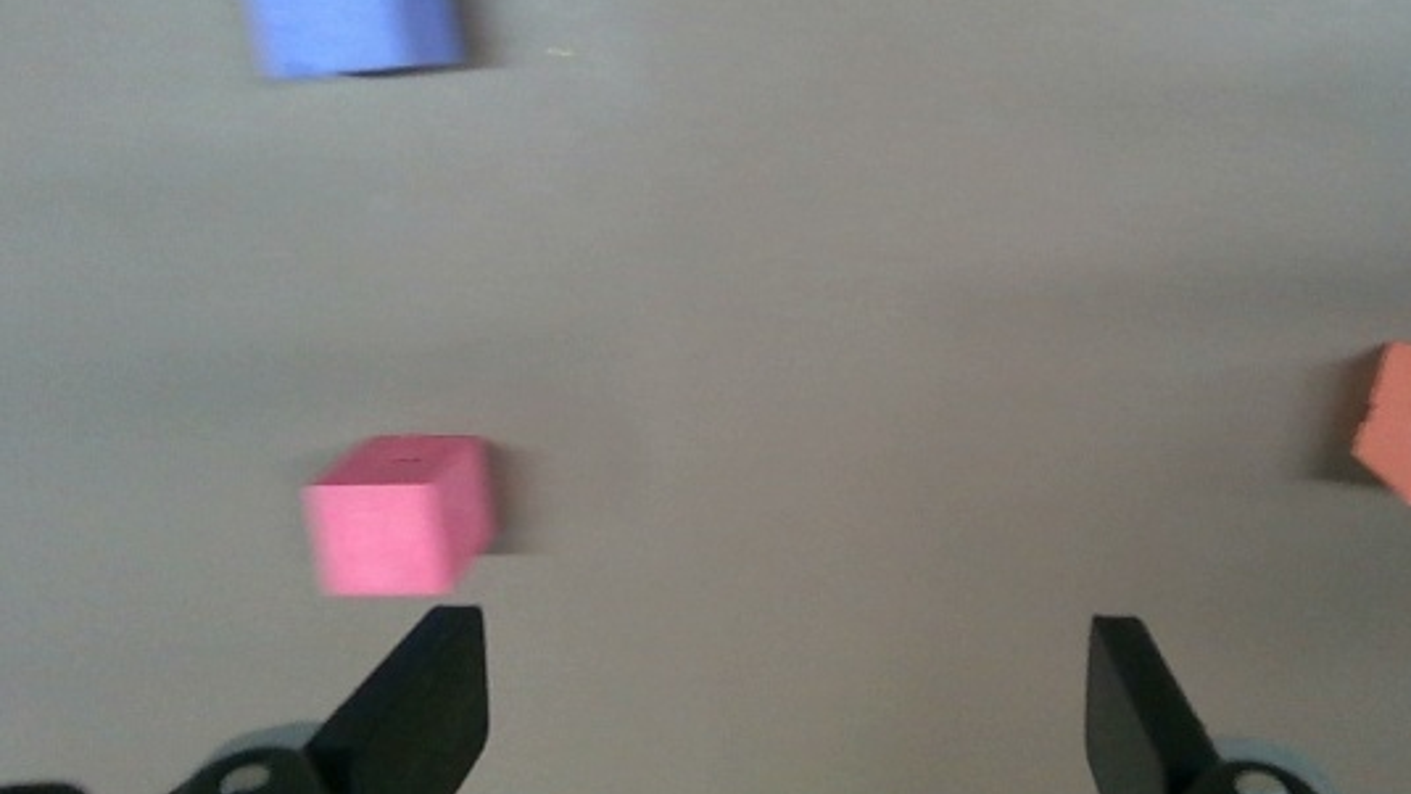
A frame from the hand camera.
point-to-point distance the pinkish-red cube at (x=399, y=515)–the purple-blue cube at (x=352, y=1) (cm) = 23.9
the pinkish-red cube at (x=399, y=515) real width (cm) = 9.3
